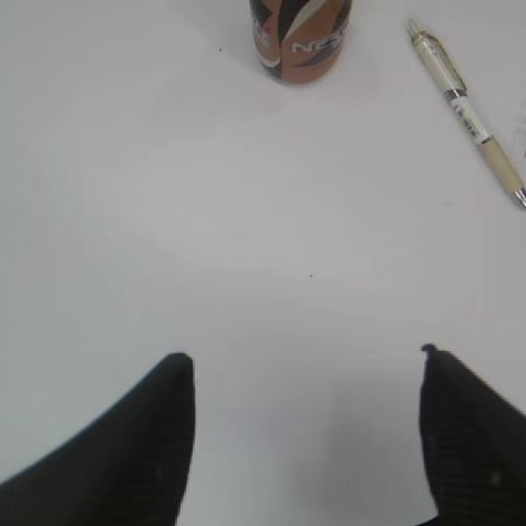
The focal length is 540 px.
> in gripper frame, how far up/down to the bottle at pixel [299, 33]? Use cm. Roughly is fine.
7 cm up.
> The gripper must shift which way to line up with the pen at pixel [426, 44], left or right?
Right.
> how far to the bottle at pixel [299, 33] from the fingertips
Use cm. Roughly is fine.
22 cm.
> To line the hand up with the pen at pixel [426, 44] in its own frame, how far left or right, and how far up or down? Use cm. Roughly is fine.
8 cm right and 7 cm up.
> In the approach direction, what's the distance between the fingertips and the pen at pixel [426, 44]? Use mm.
285 mm.
